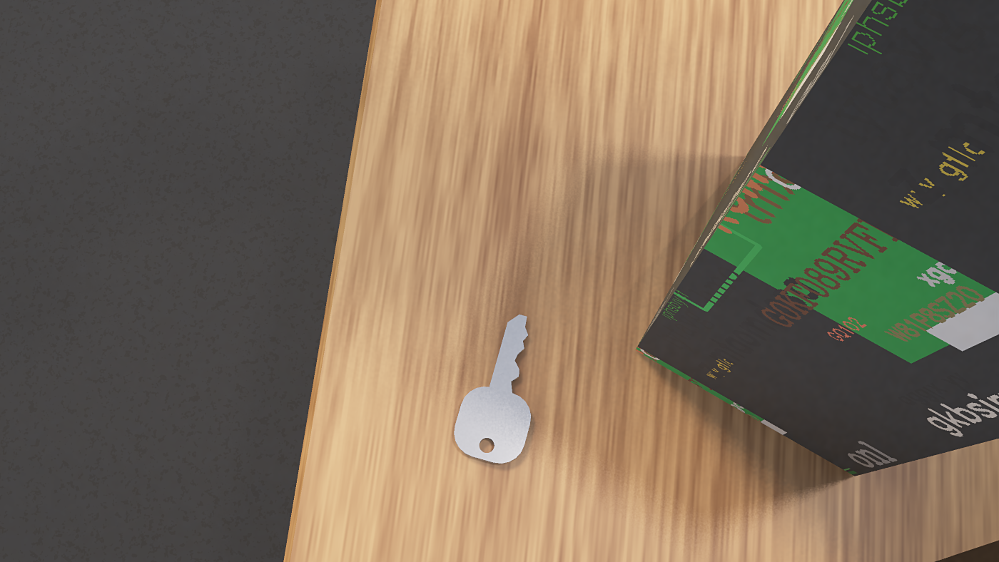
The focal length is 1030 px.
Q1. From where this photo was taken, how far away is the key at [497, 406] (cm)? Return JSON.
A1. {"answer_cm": 27.4}

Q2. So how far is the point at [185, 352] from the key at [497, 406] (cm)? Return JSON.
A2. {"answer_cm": 71.2}

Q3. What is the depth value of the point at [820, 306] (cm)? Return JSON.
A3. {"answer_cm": 18.7}

